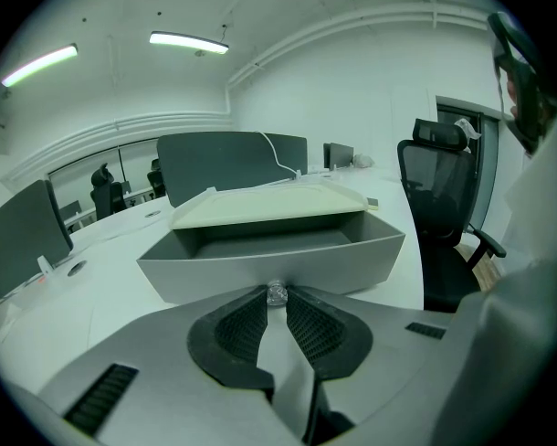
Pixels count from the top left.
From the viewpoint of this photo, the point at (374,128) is 1574 millimetres away.
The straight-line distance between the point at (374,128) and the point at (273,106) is 1993 millimetres.
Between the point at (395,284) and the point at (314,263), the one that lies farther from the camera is the point at (395,284).
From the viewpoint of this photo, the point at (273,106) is 2359 millimetres away.
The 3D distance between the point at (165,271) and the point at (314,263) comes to 126 millimetres.
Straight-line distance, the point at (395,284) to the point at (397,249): 64 millimetres.
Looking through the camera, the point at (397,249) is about 106 millimetres away.
